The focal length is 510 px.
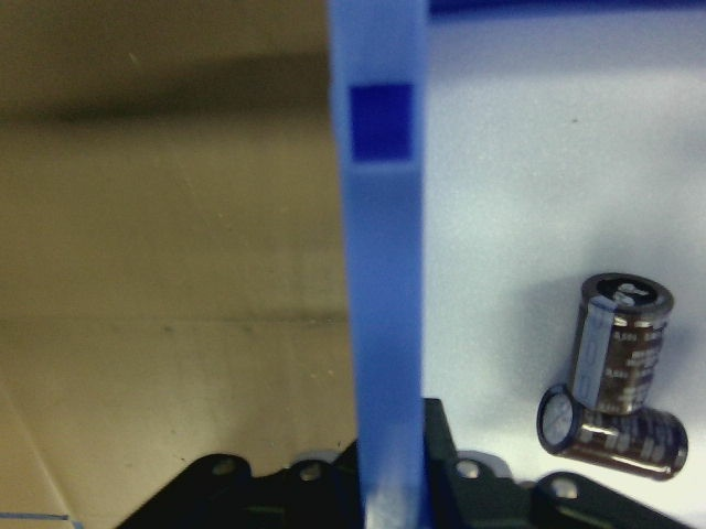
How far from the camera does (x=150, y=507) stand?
10.0cm

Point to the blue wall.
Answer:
(381,277)

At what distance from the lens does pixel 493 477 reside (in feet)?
0.35

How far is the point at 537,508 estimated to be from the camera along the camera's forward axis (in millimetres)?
97

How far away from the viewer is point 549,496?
0.10 m

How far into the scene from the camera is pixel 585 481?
10.7 cm

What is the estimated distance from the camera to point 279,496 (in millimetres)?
103

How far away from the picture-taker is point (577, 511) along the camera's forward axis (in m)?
0.10

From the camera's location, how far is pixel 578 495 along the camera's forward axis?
101 mm
